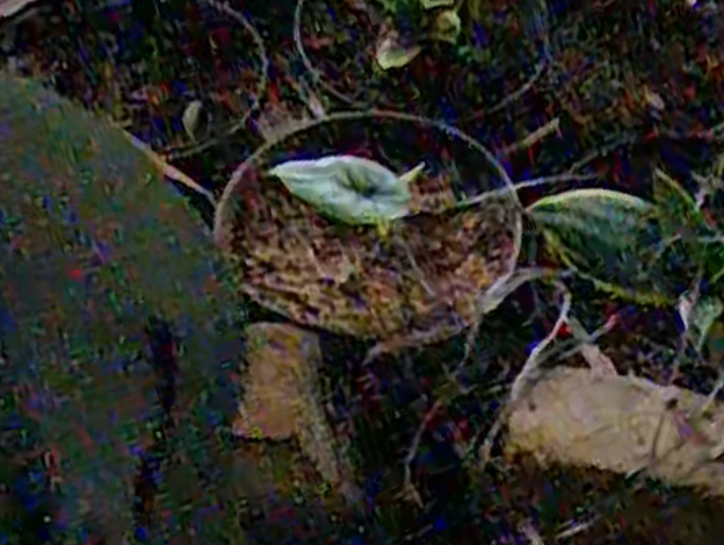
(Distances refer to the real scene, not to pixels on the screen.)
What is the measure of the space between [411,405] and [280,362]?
3.07 inches

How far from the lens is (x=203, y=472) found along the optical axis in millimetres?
586

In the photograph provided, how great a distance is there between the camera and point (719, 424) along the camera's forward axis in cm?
58.1

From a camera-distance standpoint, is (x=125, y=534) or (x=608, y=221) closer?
(x=125, y=534)

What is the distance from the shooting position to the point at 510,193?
2.228 ft

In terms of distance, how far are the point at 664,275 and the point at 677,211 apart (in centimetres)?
3.9

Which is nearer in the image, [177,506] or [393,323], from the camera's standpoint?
[177,506]

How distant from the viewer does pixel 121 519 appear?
570 millimetres

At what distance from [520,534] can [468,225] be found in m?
0.20

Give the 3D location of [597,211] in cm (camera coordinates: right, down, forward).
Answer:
(14.0, -3.6, 63.5)

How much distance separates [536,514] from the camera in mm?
605

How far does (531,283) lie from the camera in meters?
0.63

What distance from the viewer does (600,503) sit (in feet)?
1.96

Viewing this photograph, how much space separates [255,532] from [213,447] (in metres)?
0.05

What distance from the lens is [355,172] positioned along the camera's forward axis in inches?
25.12

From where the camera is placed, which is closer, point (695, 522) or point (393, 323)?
point (695, 522)

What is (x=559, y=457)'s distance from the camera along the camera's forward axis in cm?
59.7

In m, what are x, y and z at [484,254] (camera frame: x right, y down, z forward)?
(0.076, -0.011, 0.671)

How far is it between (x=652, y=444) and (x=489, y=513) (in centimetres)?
10.0

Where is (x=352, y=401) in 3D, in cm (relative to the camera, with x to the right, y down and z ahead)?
(-0.5, 7.3, 61.6)

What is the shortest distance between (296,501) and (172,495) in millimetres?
67
